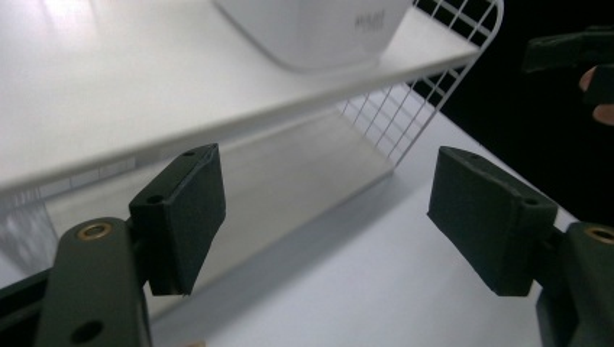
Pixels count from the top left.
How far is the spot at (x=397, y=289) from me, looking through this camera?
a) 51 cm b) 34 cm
b
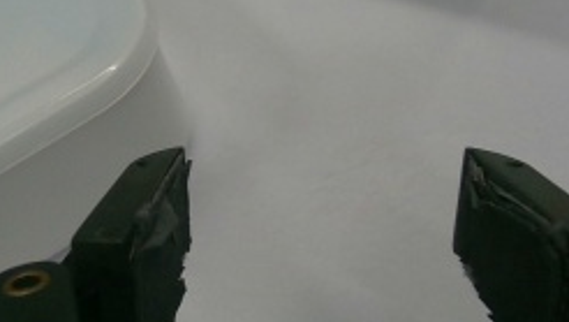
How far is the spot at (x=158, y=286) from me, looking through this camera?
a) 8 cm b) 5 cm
a
